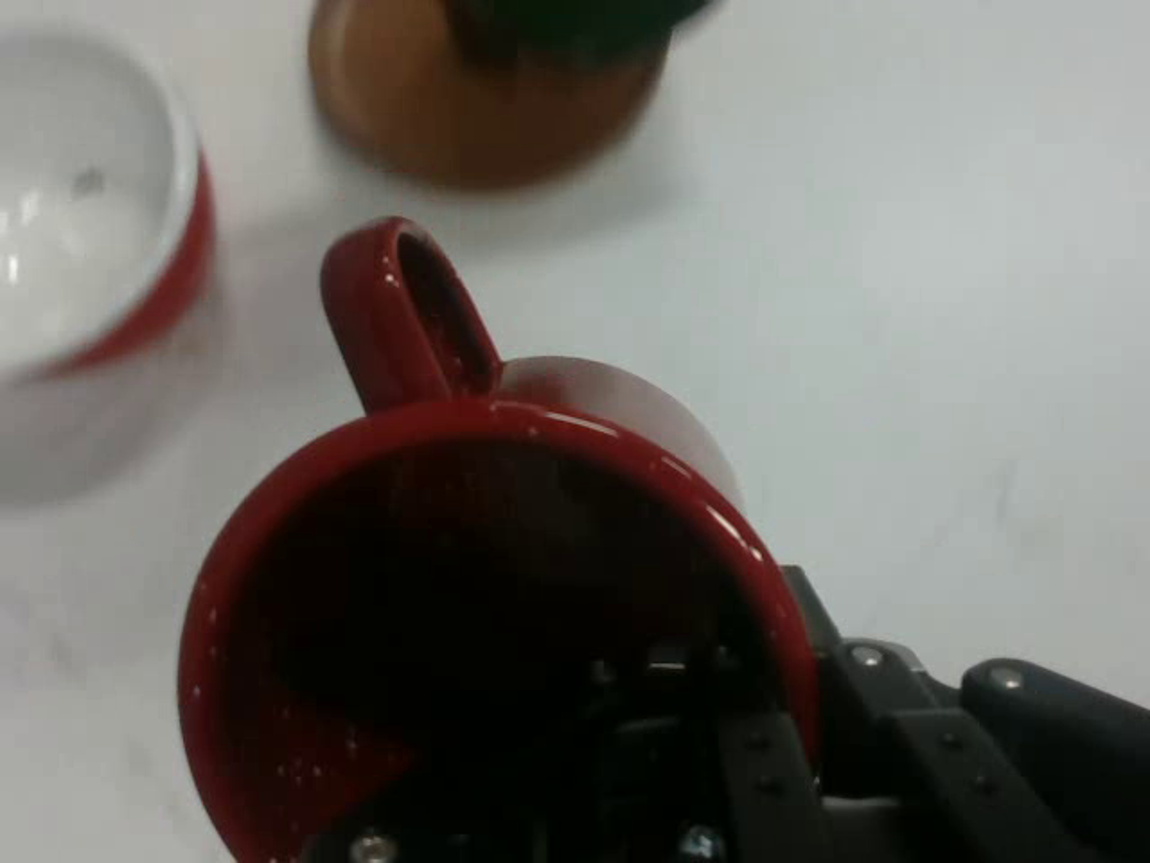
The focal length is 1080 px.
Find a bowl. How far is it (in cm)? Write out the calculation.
Location: (90, 200)
Endpoints: (105, 40), (105, 358)
Span in pixels = 358 − 40 = 318 px
Physical span ≈ 11.9 cm
Depth = focal length × physical span / span in pixels = 1080 × 11.9 / 318 = 40.4 cm
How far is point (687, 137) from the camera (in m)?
0.419
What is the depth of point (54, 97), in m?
0.422
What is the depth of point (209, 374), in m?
0.427
